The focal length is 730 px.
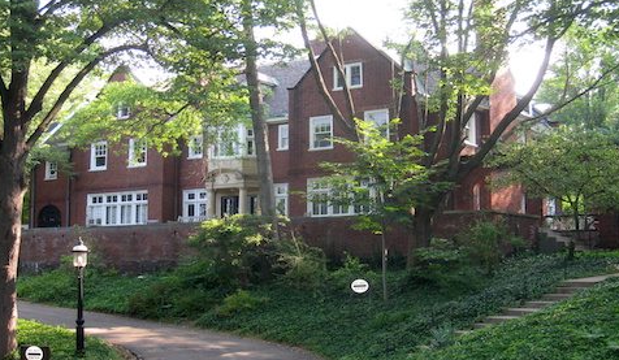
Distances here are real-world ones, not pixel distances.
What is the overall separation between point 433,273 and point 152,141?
9.74m

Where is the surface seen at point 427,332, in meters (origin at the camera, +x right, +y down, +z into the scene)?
(2.42, 3.12, 14.84)

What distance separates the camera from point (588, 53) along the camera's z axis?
2201cm

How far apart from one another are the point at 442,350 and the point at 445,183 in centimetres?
803

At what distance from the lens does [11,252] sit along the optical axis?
13.5m

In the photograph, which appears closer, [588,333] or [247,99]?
[588,333]

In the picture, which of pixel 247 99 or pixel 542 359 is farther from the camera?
pixel 247 99

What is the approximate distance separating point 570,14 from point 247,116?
1508 cm

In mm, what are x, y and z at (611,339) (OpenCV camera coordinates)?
(4019, 2126, 9580)

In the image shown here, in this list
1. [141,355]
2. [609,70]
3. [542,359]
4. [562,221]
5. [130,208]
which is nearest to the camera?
[542,359]

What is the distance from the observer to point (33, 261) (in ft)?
107

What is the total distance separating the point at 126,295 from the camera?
24.6 metres

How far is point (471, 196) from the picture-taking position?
2951 centimetres

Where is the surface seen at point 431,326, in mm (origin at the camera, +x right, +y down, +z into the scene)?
(2542, 3072, 15114)

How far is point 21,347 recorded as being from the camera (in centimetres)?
1251

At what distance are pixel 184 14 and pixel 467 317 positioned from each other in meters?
8.47

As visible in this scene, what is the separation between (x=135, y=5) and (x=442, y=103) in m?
10.2

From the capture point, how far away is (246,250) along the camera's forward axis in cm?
2273

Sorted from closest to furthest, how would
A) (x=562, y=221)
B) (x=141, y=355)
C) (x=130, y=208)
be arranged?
(x=141, y=355)
(x=562, y=221)
(x=130, y=208)

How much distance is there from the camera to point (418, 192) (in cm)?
1867

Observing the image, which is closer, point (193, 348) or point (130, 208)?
point (193, 348)

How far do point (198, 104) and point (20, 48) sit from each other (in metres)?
6.34

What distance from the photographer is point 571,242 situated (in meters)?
20.2
